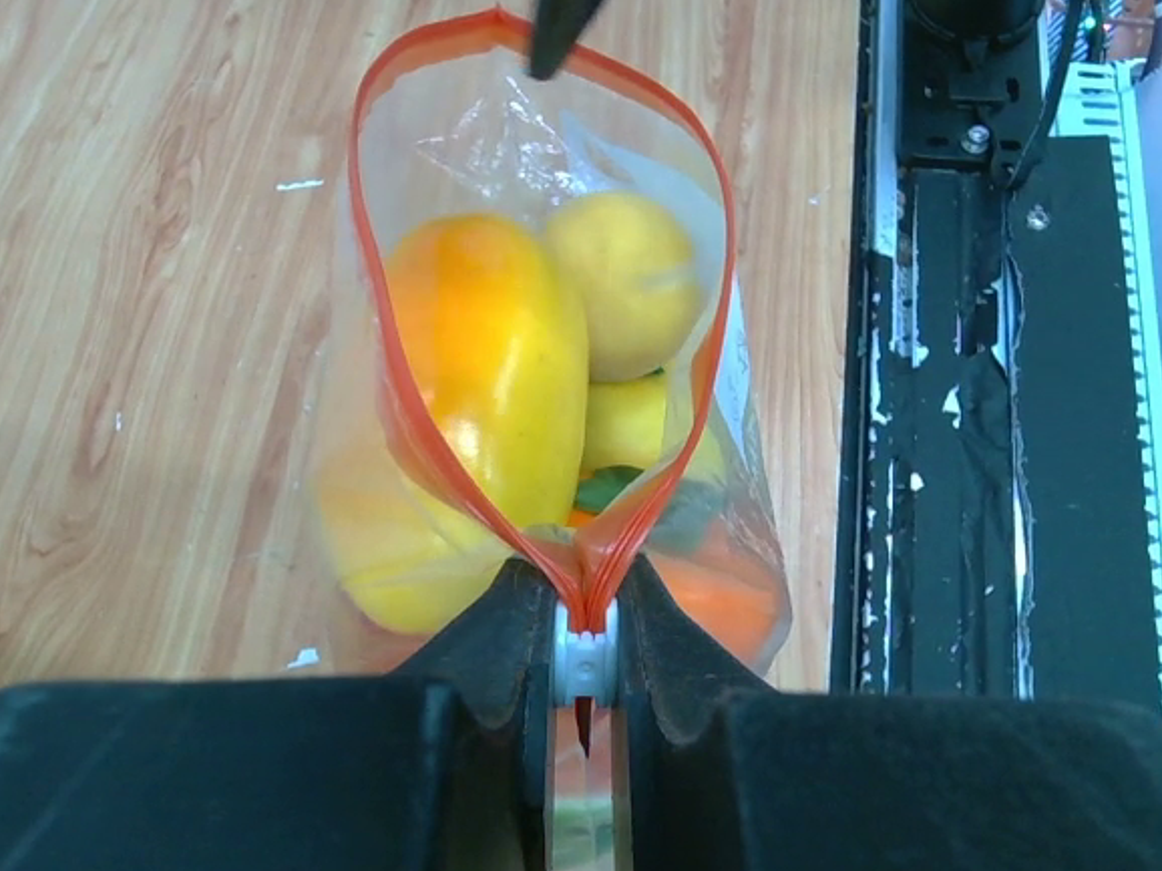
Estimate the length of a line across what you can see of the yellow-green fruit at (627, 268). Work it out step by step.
Physical span ≈ 5.3 cm
Edges: (603, 194), (659, 366)
Span in pixels = √((659 - 603)² + (366 - 194)²) = 181 px
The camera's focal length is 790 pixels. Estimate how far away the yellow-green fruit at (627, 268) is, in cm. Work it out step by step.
Distance from the camera = focal length · physical span / span in pixels = 790 · 5.3 / 181 = 23.1 cm
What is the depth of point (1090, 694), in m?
0.311
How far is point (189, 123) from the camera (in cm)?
44.6
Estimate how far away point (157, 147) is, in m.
0.443
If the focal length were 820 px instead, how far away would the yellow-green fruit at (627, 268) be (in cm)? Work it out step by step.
Distance from the camera = focal length · physical span / span in pixels = 820 · 5.3 / 181 = 24.0 cm
